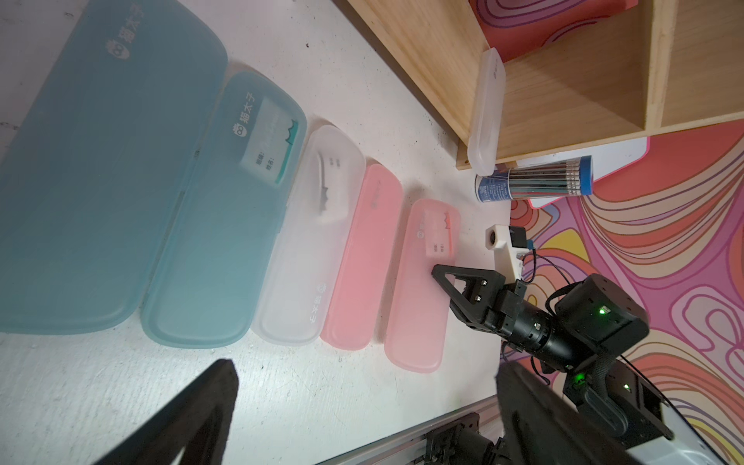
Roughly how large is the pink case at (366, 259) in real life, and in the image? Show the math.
Real size ≈ 21.6 cm
Opposite edges: (342, 349), (391, 172)
Size in the image = √((391 - 342)² + (349 - 172)²) = 184 px
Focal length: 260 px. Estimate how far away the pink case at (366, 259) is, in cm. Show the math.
Distance = focal length · real size / size in the image = 260 · 21.6 / 184 = 30.5 cm
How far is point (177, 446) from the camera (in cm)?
6.4
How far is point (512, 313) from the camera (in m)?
0.312
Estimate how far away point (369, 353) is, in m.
0.344
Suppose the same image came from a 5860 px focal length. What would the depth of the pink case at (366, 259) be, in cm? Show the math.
Distance = focal length · real size / size in the image = 5860 · 21.6 / 184 = 687.9 cm
